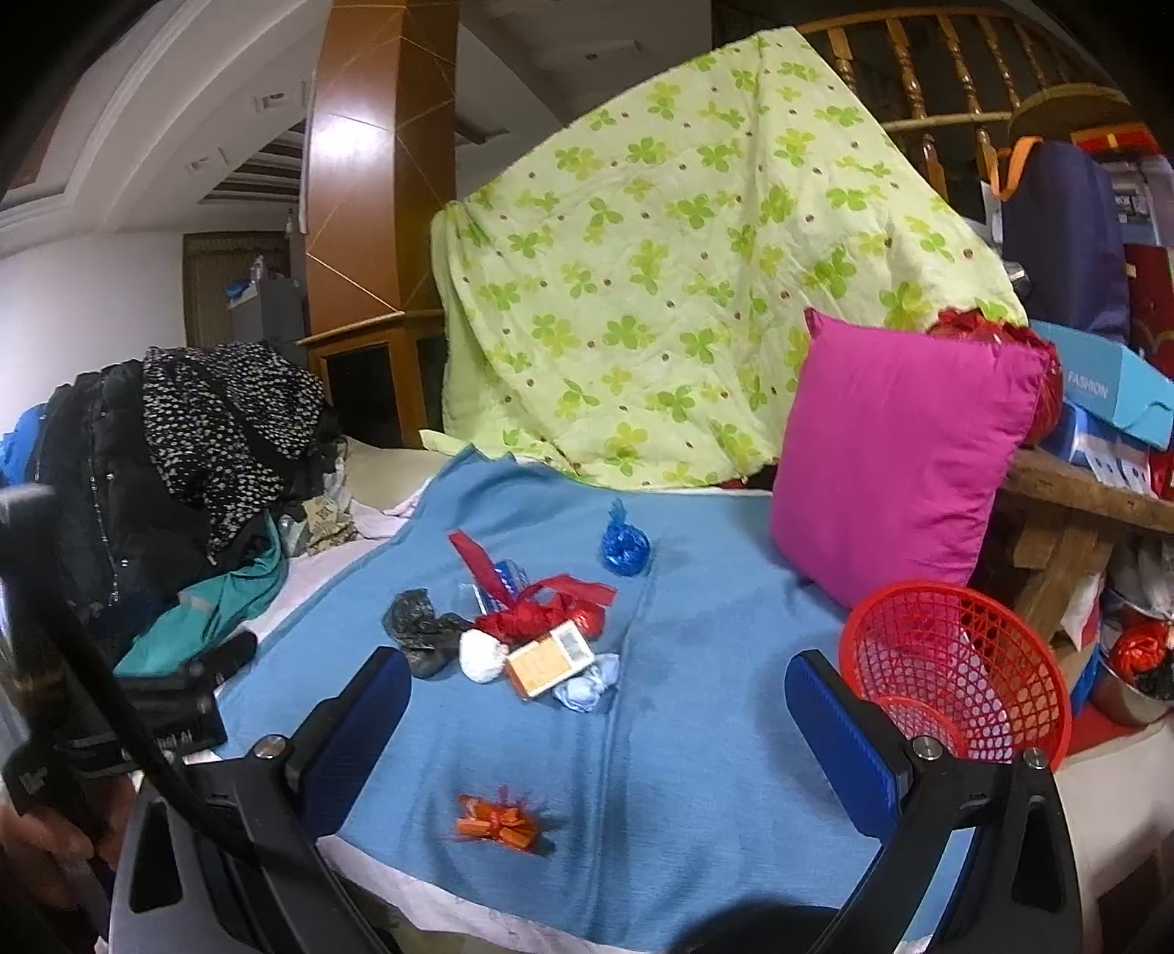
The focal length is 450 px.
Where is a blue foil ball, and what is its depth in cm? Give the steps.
Location: (626, 547)
Edges: (603, 533), (650, 546)
Size in the image = sqrt((650 - 603)^2 + (546 - 533)^2) = 49 px
True size: about 6.9 cm
Distance from the camera = focal length * true size / size in the image = 450 * 6.9 / 49 = 63.4 cm
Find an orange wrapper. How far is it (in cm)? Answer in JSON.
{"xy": [497, 817], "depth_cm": 30.0}
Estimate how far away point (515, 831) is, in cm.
29.3
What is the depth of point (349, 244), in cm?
97.8
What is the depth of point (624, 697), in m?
0.43
